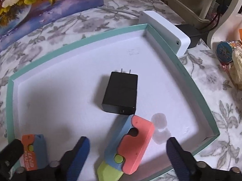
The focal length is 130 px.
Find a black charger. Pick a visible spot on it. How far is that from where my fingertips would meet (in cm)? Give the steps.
Where the fingertips would meet: at (127, 139), depth ≈ 12.9 cm
Black charger: at (121, 94), depth ≈ 15.9 cm
Ahead = object depth - fingertip depth = 15.9 - 12.9 = 3.0 cm
Right of the fingertips ≈ -0.8 cm
Down from the fingertips ≈ -4.8 cm
Straight-line distance = √(ahead² + right² + down²) = √(3.0² + (-0.8)² + (-4.8)²) = 5.7 cm
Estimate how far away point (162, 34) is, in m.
0.199
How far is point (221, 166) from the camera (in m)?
0.152
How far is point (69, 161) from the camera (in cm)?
7.3
